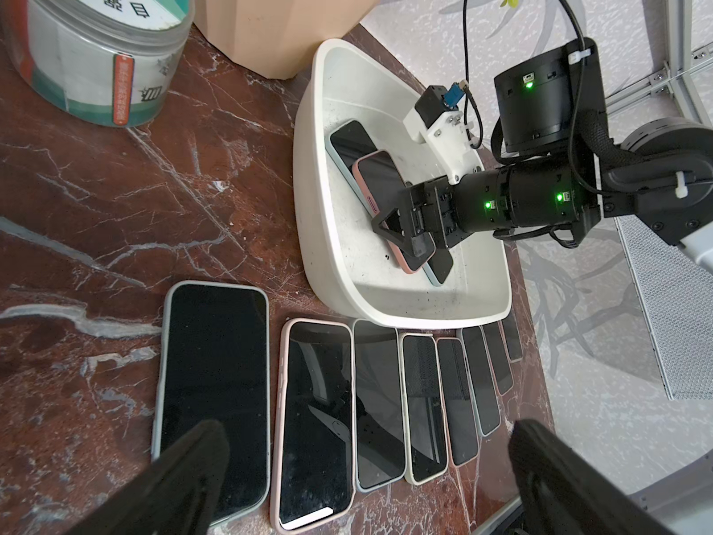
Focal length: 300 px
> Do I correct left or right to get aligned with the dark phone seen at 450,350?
right
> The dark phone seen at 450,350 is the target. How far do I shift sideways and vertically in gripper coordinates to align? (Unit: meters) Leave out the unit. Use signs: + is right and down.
[0.120, 0.207]
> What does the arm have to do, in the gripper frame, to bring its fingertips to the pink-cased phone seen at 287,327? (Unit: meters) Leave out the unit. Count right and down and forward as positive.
[-0.070, 0.075, 0.149]
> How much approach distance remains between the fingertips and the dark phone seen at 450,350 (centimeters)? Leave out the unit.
27.1
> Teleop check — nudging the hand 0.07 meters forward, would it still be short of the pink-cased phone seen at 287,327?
Yes.
